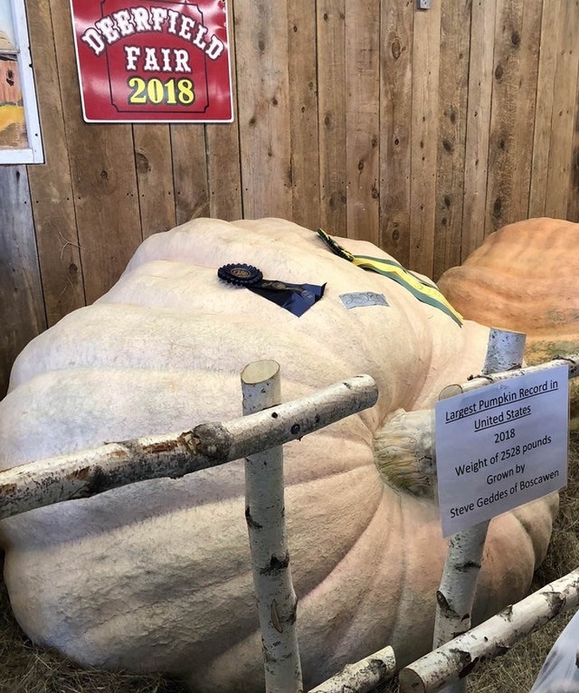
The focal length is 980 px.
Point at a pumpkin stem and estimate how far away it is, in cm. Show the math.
Pixel: (407, 452)
Opposite edges: (402, 409), (413, 493)
Span in pixels = sqrt((413 - 402)**2 + (493 - 409)**2) = 85 px
True span ~ 18.8 cm
Distance = focal length * true span / span in pixels = 980 * 18.8 / 85 = 216.8 cm
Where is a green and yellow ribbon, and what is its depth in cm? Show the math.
Pixel: (397, 276)
Opposite edges: (317, 233), (460, 316)
Span in pixels = sqrt((460 - 317)**2 + (316 - 233)**2) = 165 px
True span ~ 44.4 cm
Distance = focal length * true span / span in pixels = 980 * 44.4 / 165 = 263.7 cm
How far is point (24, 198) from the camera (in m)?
2.730
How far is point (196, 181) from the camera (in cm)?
300.2
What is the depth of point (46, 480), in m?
1.507
